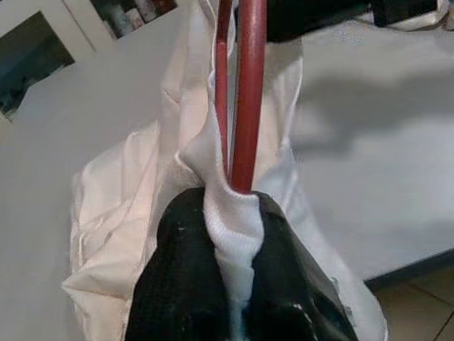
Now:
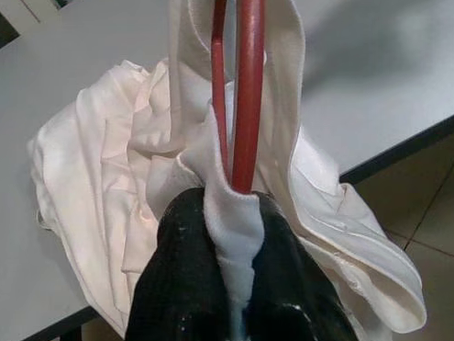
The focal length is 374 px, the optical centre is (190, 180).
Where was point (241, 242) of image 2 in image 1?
moved
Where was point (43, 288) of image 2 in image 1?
[69, 338]
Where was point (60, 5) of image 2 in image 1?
[116, 35]
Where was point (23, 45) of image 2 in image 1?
[76, 71]
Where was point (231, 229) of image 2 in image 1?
moved
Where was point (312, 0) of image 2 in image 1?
[375, 63]
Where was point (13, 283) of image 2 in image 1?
[39, 326]
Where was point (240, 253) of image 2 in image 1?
moved
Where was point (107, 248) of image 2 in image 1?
hidden
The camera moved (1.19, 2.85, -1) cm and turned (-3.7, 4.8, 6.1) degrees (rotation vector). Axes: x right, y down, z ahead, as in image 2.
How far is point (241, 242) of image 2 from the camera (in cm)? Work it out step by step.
Match in image 1: it moved, so can't triangulate
Estimated depth ≈ 6.4 cm
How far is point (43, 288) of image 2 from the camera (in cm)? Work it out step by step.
Match in image 1: (69, 338)
Lens distortion: small
Without the rotation = (69, 338) rotated by (3.7, -4.8, -6.1) degrees = (54, 328)
Parallax in y = 328 - 288 = 40 px
Pixels from centre = 328 - 180 = 148 px
Depth = (focal length · move down - pixels from centre · move ahead) / parallax = (374 · 2.85 - 148 · (-1)) / 40 = (1065.9 - (-148)) / 40 = 1213.9 / 40 = 30.3 cm
